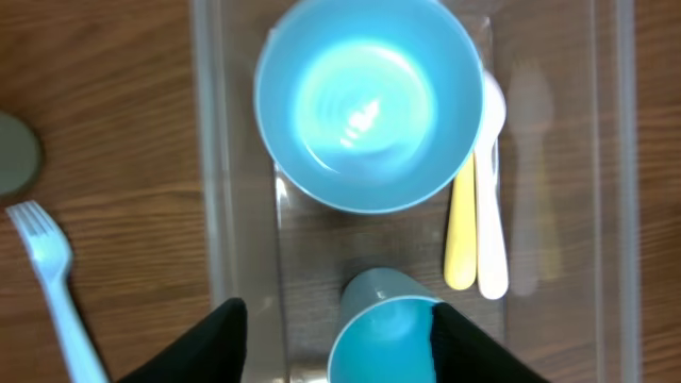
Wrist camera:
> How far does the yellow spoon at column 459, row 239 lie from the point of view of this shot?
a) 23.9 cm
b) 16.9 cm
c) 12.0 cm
a) 23.9 cm
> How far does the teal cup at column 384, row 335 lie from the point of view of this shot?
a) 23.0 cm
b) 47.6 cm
a) 23.0 cm
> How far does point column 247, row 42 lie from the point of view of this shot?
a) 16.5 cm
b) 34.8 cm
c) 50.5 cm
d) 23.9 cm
d) 23.9 cm
